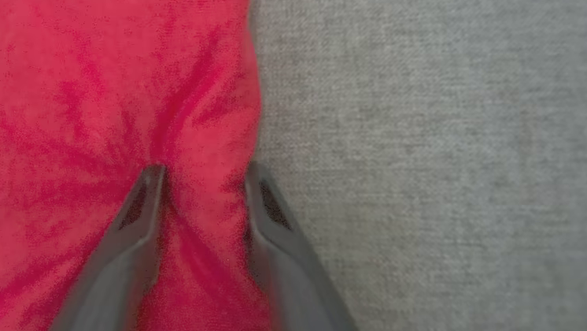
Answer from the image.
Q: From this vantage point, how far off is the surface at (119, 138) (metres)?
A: 0.097 metres
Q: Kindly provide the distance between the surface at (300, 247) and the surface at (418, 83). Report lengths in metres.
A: 0.052 metres
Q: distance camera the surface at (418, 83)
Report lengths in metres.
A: 0.104 metres
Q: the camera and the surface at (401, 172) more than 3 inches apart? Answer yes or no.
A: Yes
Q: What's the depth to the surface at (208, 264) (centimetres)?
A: 9.2 centimetres
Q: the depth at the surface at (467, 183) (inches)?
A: 3.8 inches
